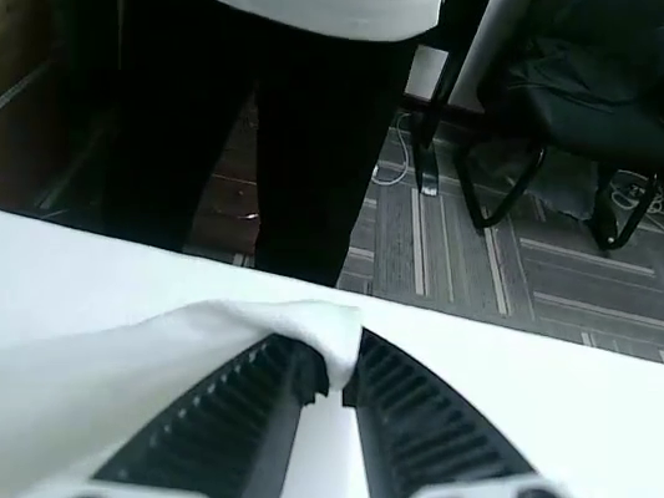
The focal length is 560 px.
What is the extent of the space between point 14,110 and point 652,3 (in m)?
1.69

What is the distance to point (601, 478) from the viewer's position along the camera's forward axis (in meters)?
0.36

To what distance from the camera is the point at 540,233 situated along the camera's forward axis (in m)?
1.81

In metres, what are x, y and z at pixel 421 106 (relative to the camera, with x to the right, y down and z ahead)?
(0.326, -0.518, 2.027)

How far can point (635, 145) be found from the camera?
1.45m

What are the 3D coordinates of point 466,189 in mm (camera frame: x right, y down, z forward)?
(462, -203, 1906)

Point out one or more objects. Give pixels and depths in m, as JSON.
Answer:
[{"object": "grey tiled floor", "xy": [548, 274], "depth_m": 1.666}, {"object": "black office chair", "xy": [586, 89], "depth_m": 1.553}]

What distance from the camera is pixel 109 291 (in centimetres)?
39.8

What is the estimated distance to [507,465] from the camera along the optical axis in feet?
0.28

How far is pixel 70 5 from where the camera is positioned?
1.61 metres

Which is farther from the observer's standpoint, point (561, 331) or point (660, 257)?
point (660, 257)

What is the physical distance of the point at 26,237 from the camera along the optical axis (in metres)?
0.42

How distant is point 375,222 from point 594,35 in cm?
82.3

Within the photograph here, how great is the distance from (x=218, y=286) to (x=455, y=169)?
1.69 metres

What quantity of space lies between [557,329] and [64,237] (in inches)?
53.92

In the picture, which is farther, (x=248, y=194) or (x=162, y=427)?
(x=248, y=194)

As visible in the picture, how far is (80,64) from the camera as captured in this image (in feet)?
5.68

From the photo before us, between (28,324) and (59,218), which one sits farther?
(59,218)
